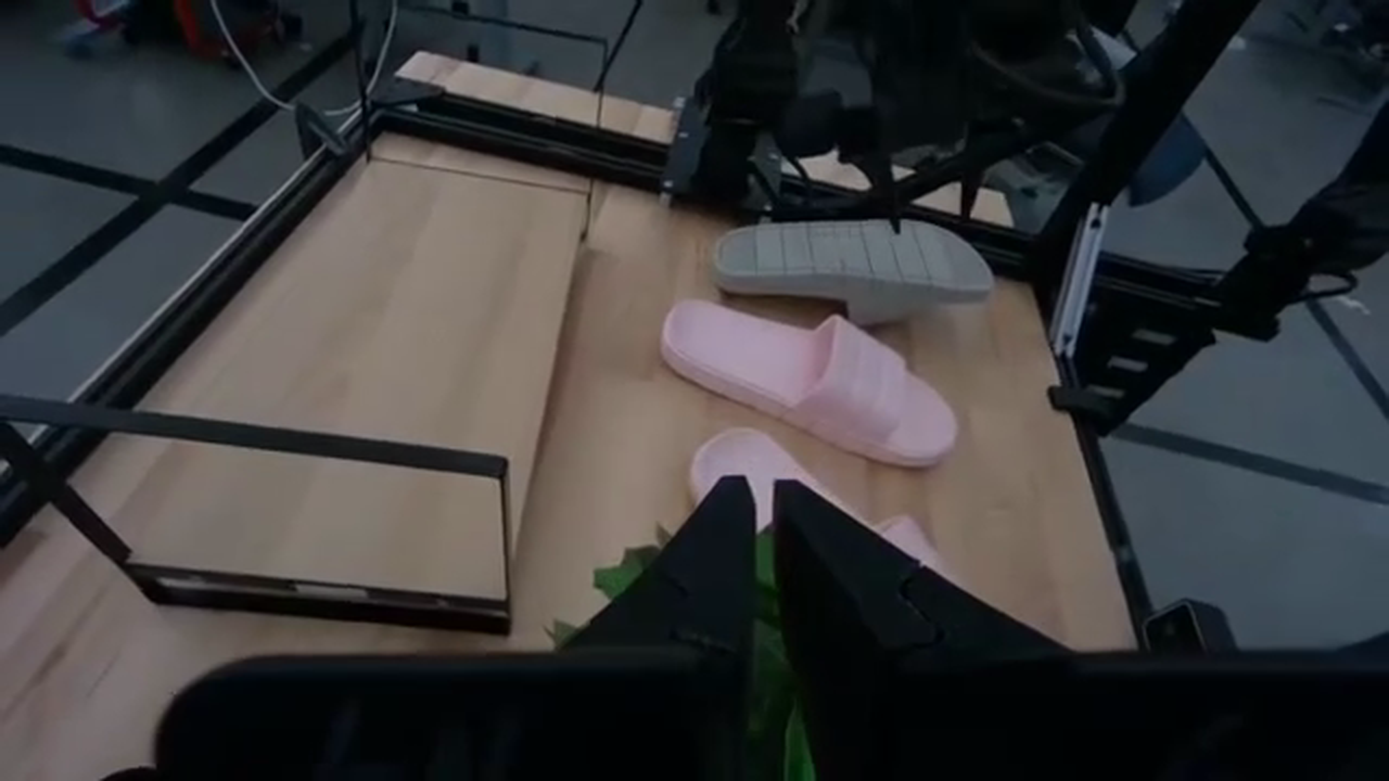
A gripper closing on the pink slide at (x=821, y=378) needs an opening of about 9.4cm.
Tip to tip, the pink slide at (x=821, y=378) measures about 25.7cm.
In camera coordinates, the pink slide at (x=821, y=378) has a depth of 55.7cm.
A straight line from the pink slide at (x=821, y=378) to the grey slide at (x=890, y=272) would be 14.4cm long.
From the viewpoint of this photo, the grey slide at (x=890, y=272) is 63.1cm away.
